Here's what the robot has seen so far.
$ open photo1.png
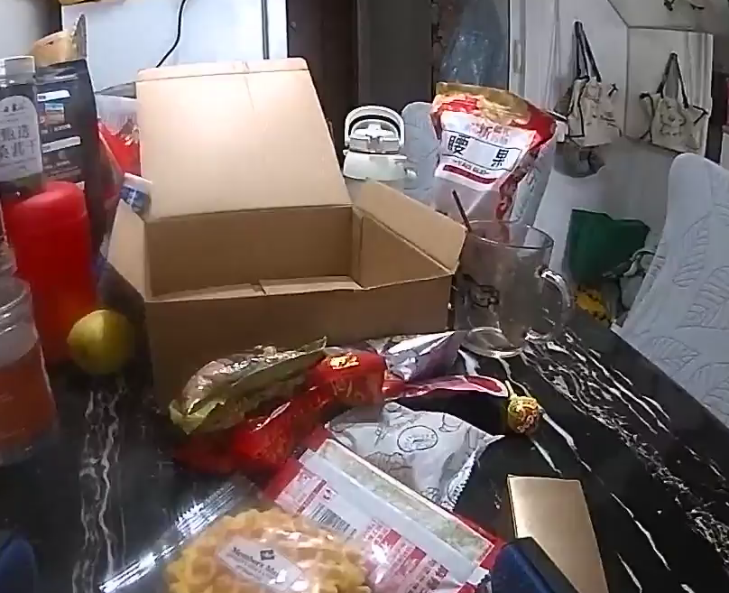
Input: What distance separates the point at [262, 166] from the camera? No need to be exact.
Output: Around 0.62 m.
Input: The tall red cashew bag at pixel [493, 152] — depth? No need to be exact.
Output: I'd say 0.62 m.
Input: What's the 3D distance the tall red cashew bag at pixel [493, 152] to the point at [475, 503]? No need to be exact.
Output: Just about 0.43 m.
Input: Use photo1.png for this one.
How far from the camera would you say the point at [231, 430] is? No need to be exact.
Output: The point at [231, 430] sits about 0.32 m away.
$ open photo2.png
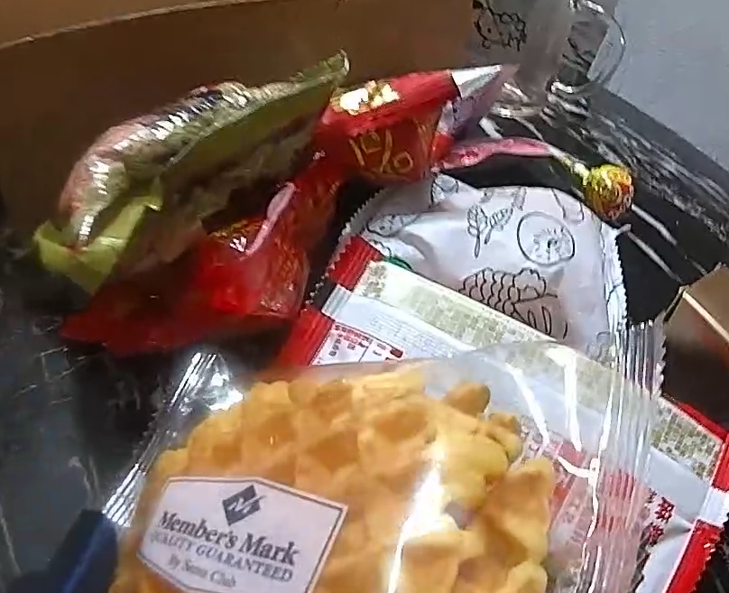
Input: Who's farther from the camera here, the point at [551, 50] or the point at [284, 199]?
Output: I'd go with the point at [551, 50].
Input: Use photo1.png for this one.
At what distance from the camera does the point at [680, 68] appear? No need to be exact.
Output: It's about 2.28 m away.
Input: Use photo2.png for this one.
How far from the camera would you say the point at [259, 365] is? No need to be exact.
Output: 0.15 m or so.
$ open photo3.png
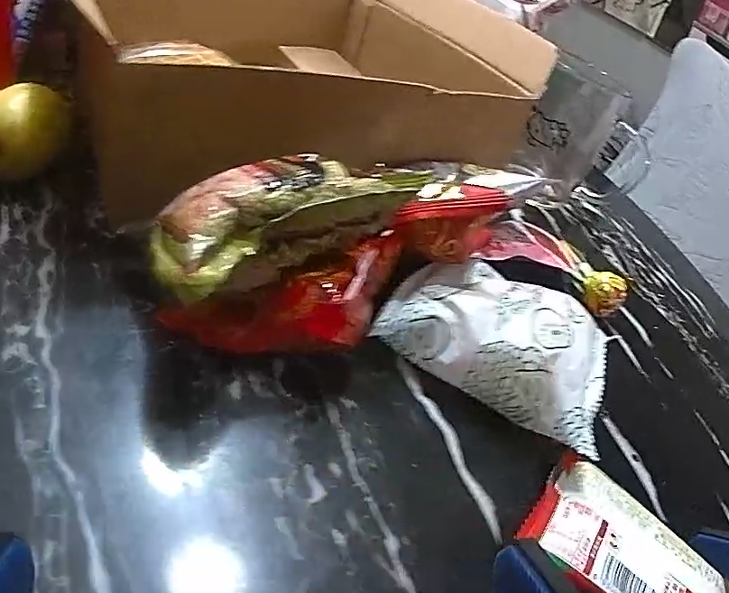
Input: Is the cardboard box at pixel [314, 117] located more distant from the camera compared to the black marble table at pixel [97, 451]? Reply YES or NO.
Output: YES
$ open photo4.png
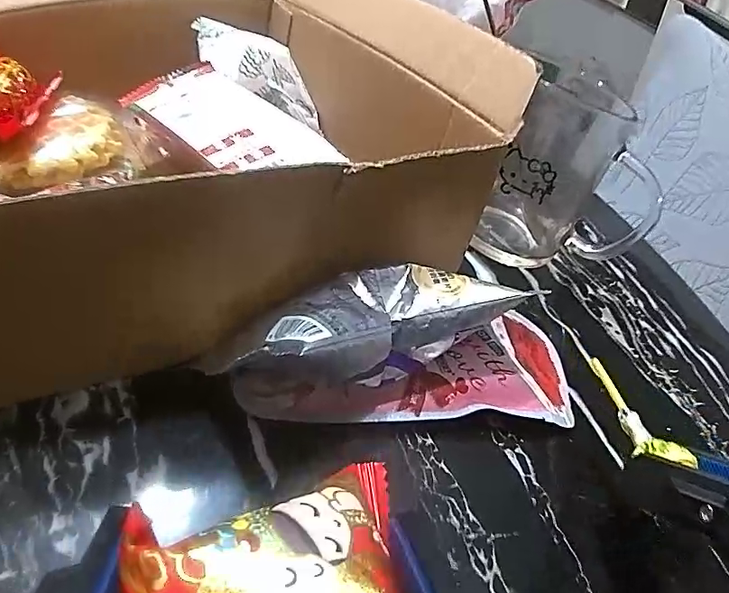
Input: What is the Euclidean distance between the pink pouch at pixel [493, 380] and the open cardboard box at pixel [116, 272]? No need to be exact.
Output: The distance is about 0.15 m.
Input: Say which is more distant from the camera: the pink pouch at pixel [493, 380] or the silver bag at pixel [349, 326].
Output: the pink pouch
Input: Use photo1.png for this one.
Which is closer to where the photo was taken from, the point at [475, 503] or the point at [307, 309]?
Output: Going with the point at [475, 503].
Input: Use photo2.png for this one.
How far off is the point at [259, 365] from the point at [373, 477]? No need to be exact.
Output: It's about 0.07 m.
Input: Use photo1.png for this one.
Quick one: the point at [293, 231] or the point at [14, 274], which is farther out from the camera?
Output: The point at [293, 231] is farther.
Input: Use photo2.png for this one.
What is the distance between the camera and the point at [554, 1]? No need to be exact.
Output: Roughly 0.28 m from the viewpoint.
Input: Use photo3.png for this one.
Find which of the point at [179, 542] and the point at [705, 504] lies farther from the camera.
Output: My answer is the point at [705, 504].
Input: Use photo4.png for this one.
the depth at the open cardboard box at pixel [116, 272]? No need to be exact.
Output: Looks like 0.15 m.
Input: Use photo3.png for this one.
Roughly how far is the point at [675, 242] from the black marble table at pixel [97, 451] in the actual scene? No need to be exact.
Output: 0.80 m or so.
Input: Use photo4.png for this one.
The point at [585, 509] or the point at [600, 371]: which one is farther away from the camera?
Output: My answer is the point at [600, 371].
